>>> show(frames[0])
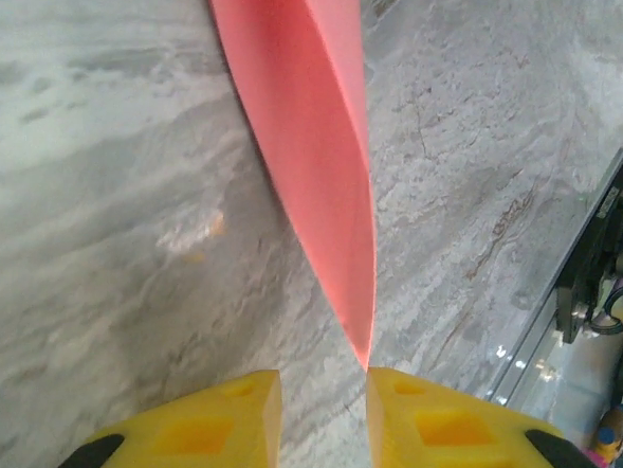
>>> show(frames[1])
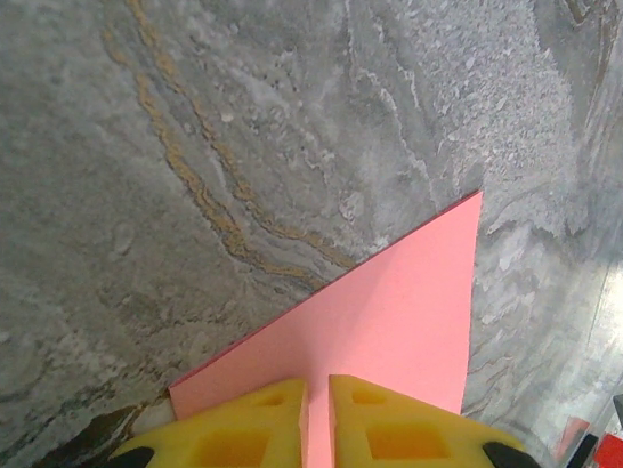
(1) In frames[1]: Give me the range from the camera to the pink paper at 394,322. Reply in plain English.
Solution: The pink paper at 394,322 appears at a camera distance of 115 mm.
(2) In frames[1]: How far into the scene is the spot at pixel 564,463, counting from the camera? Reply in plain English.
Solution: Measured from the camera, the spot at pixel 564,463 is 405 mm away.
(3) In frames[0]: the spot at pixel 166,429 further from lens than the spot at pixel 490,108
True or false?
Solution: False
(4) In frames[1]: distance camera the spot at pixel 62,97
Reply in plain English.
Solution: The spot at pixel 62,97 is at a depth of 48 mm.
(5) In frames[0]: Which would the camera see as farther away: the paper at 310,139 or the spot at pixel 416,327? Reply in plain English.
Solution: Of the paper at 310,139 and the spot at pixel 416,327, the more remote from the camera is the spot at pixel 416,327.
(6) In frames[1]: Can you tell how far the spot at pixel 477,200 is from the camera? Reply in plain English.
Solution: From the lens, the spot at pixel 477,200 is about 128 mm away.
